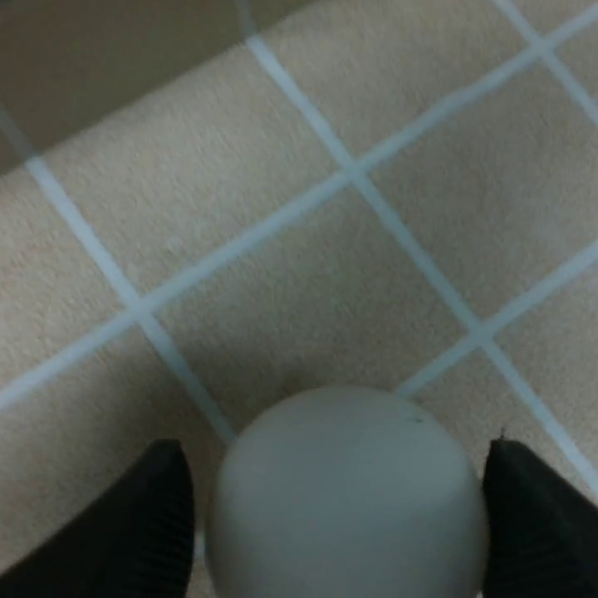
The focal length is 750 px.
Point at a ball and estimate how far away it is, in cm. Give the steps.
Pixel: (346, 517)
Edge pixels: (214, 492), (482, 492)
Apparent size = 482 - 214 = 268 px
Real size: about 3.7 cm
Depth = focal length * real size / apparent size = 750 * 3.7 / 268 = 10.4 cm
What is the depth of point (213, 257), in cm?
13.8
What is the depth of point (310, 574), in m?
0.095
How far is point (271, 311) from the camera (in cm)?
13.6
